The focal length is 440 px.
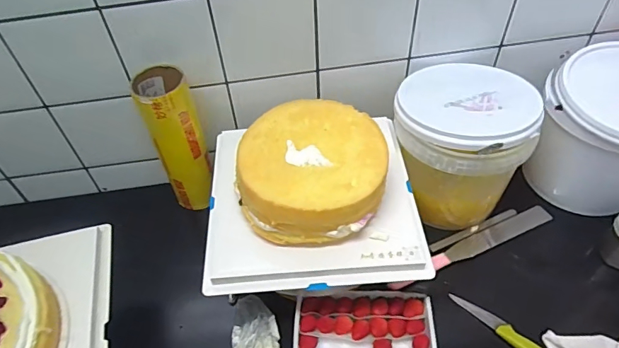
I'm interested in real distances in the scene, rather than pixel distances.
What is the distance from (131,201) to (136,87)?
14.21 inches

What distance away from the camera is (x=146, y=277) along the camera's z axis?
0.995 m

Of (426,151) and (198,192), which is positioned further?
(198,192)

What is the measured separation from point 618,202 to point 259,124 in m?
0.615

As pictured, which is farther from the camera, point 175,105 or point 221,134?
point 221,134

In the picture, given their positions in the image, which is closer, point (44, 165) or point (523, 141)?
point (523, 141)

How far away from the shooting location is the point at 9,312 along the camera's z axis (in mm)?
475

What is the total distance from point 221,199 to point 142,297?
1.600ft

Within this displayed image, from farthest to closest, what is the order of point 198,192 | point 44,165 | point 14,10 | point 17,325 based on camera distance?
point 44,165
point 198,192
point 14,10
point 17,325

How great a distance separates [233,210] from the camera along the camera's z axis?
661 mm

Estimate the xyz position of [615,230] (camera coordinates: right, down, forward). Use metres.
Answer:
(0.448, 0.083, 0.673)

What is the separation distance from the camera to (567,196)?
784mm

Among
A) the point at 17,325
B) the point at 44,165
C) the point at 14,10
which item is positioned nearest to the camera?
the point at 17,325

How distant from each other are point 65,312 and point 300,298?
31.3 centimetres

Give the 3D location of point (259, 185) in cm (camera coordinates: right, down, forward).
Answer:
(-6.1, 1.4, 53.1)

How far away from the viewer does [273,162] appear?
21.89 inches

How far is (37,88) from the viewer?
2.226 feet

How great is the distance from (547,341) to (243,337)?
0.426m

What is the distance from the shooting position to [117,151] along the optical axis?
0.938 meters

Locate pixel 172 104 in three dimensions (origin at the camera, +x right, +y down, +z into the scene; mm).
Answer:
(-199, -101, 632)

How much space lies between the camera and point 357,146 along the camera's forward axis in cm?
57.2

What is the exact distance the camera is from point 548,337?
0.628 meters

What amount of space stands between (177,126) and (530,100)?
515 millimetres
